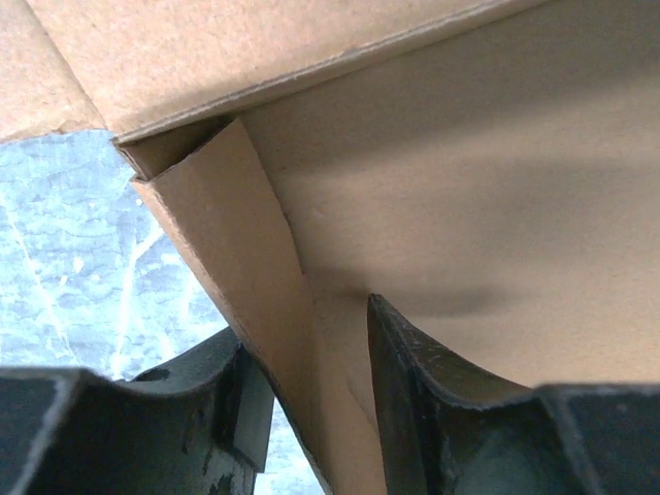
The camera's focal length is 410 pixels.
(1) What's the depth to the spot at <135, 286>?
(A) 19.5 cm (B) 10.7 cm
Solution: (A)
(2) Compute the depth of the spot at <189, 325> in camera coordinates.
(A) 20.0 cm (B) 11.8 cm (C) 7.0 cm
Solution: (A)
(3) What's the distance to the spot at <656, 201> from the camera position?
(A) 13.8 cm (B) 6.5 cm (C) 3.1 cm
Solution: (A)
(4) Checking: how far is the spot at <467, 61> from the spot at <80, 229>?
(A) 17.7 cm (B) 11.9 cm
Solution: (A)
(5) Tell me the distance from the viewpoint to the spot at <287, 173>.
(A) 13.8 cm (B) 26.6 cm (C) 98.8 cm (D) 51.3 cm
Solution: (A)
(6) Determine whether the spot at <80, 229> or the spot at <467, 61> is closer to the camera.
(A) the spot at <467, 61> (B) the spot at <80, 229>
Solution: (A)
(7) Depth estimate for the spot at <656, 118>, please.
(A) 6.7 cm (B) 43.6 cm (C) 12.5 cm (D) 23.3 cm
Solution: (C)
